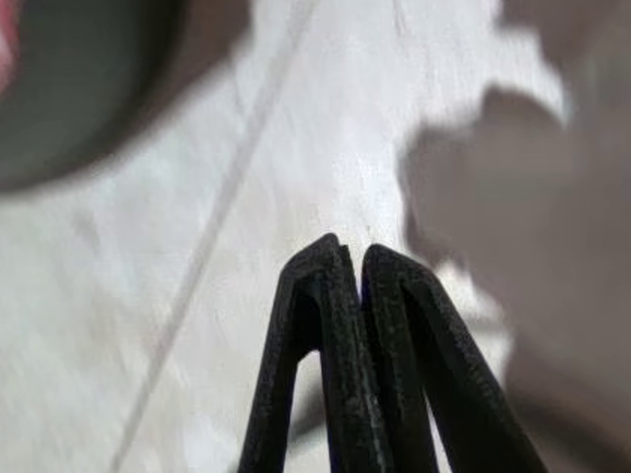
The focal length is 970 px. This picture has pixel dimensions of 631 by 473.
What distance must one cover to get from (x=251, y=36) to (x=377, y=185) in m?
0.09

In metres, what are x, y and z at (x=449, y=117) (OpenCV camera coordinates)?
(0.059, -0.052, 0.434)

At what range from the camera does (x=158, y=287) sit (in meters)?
0.48

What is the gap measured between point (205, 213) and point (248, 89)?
0.206 feet

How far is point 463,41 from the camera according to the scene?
0.43m

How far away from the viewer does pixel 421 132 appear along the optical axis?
437mm

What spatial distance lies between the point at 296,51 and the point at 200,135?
0.06 metres

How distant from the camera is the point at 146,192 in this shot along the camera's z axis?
47.2cm

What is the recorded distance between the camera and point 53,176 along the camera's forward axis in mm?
481

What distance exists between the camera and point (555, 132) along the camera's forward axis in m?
0.37

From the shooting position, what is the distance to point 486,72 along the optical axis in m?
0.43

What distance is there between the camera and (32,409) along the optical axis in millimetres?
499

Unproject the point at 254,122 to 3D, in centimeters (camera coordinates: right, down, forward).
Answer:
(-2.9, -5.3, 45.6)

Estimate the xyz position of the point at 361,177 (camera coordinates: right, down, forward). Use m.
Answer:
(0.021, -0.027, 0.446)

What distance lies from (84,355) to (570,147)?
0.871 ft

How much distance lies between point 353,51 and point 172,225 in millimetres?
120

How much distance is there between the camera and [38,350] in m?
0.49
